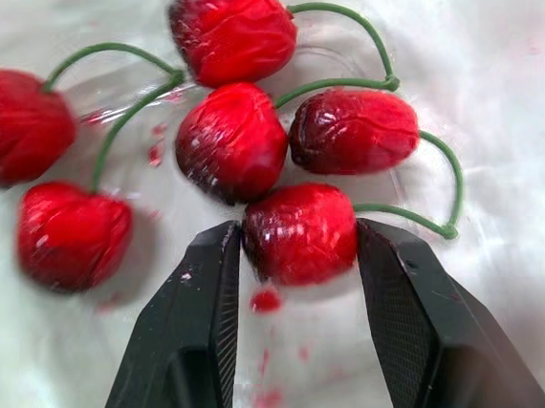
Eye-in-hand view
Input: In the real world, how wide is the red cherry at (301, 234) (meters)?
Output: Around 0.03 meters.
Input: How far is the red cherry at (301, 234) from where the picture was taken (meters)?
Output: Around 0.09 meters.
